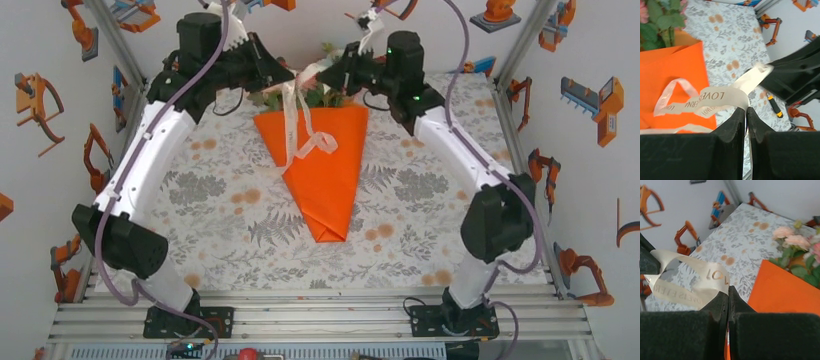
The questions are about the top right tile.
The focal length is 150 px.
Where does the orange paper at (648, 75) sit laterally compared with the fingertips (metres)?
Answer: Left 0.24 m
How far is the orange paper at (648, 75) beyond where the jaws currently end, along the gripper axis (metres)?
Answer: 0.18 m
